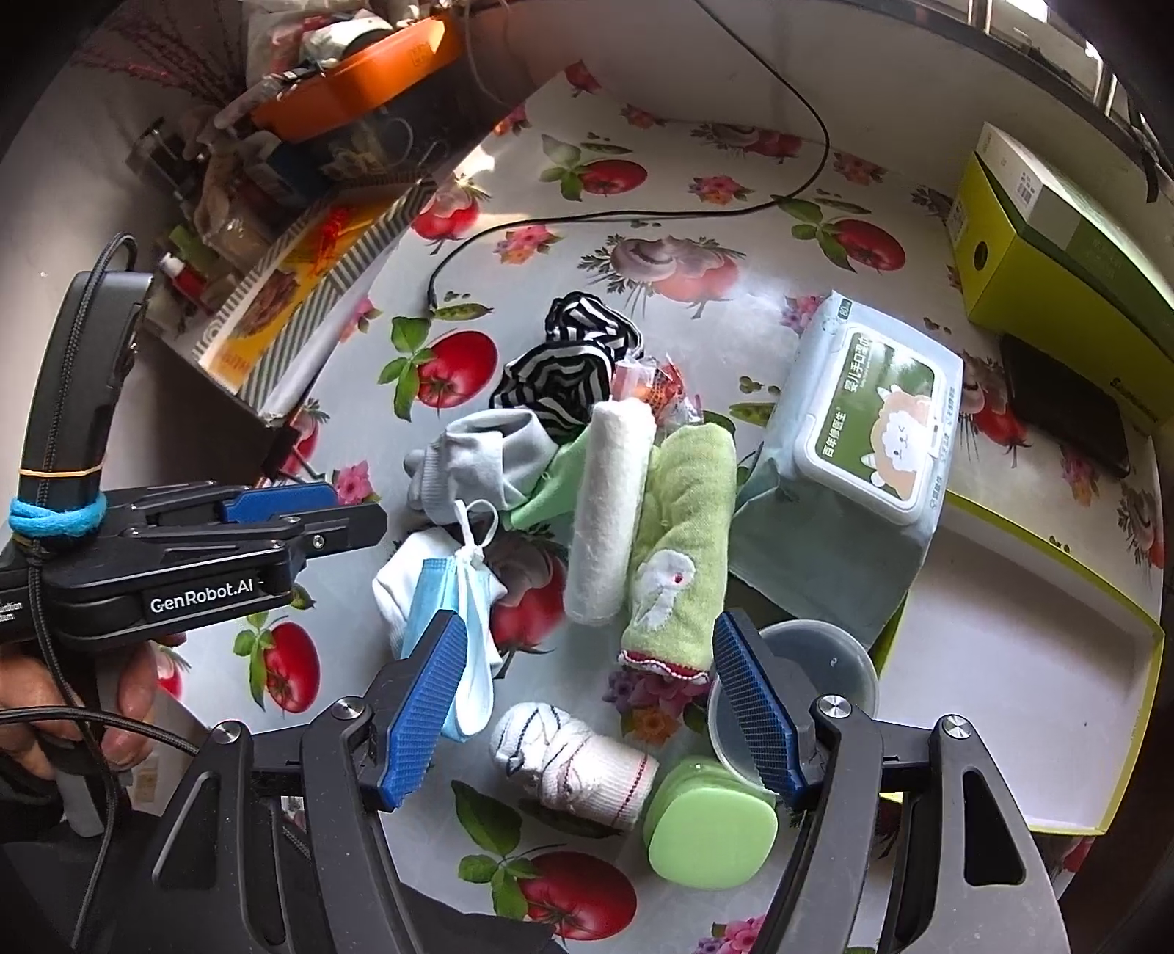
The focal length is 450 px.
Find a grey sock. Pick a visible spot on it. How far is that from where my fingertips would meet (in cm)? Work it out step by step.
Where the fingertips would meet: pixel (590, 622), depth ≈ 12.9 cm
Grey sock: pixel (478, 456), depth ≈ 22.8 cm
Forward = object depth - fingertip depth = 22.8 - 12.9 = 9.9 cm
Right of the fingertips ≈ -5.7 cm
Down from the fingertips ≈ -5.8 cm
Straight-line distance = sqrt(forward^2 + right^2 + down^2) = sqrt(9.9^2 + (-5.7)^2 + (-5.8)^2) = 12.8 cm
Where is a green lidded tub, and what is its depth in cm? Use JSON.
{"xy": [711, 830], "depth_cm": 13.4}
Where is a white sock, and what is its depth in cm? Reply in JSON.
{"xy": [396, 580], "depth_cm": 22.5}
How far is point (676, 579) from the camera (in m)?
0.179
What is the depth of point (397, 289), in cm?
34.9
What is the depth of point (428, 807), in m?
0.212
